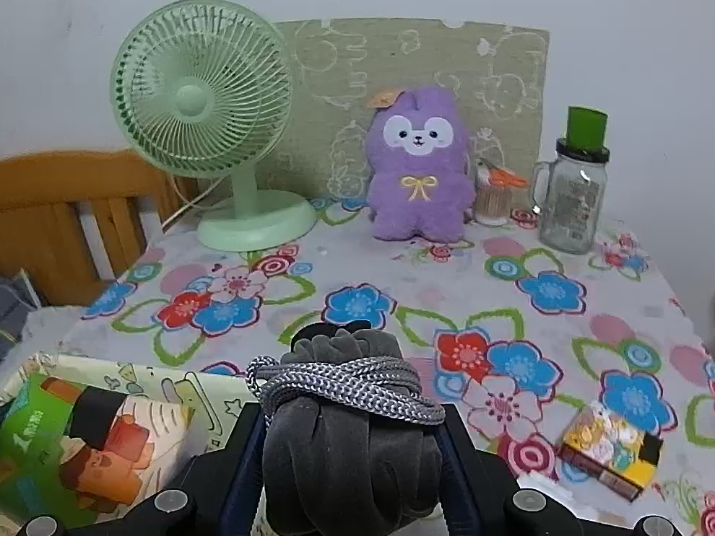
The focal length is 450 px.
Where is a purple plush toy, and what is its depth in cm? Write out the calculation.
Pixel: (422, 191)
Edge pixels: (371, 166), (465, 163)
Apparent size = √((465 - 371)² + (166 - 163)²) = 94 px
Real size ≈ 12.4 cm
Distance = focal length · real size / apparent size = 450 · 12.4 / 94 = 59.4 cm
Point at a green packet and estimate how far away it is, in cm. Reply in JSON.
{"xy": [77, 455], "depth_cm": 11.4}
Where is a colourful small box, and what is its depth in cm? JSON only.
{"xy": [603, 445], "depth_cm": 26.8}
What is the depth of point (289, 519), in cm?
9.7
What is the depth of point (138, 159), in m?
0.677
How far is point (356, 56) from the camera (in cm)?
57.8
